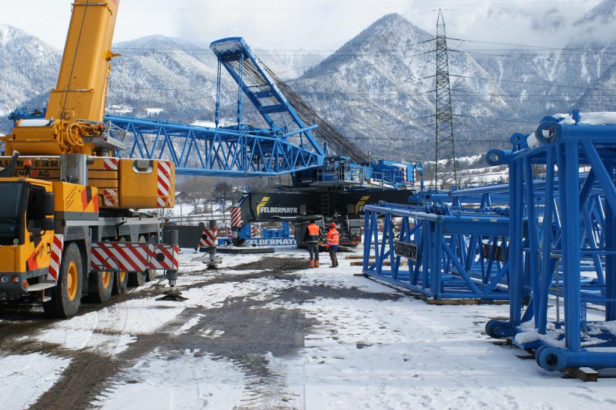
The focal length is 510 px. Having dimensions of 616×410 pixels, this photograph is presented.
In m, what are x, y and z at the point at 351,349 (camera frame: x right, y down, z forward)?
(0.51, 1.70, 6.05)

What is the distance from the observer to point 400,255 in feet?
36.5

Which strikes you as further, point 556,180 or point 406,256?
point 406,256

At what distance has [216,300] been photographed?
9617mm

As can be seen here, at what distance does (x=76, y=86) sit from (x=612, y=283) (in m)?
9.65

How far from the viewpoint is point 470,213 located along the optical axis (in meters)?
9.88

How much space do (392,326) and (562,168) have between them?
10.8ft

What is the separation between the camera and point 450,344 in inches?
249

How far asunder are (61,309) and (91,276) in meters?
1.47

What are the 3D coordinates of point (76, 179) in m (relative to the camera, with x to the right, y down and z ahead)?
(-3.77, -0.41, 8.36)

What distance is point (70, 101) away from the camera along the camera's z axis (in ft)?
33.0

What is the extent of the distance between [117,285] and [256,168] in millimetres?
17141

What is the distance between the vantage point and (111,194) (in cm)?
940

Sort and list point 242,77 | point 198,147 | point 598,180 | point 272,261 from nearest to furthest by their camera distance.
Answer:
point 598,180
point 272,261
point 198,147
point 242,77

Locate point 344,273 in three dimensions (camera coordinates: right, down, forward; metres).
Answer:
(1.00, 1.84, 13.91)

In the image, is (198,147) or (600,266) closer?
(600,266)

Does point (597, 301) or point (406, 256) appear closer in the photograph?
point (597, 301)

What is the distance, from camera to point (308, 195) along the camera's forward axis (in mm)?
25266

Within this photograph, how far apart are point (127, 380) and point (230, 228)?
17648 mm

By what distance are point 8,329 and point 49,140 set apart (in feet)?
11.6

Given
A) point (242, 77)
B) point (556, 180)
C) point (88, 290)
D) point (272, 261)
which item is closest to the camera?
point (556, 180)

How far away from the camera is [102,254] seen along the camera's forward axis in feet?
29.0

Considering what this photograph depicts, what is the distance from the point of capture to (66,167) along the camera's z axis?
8.34 meters
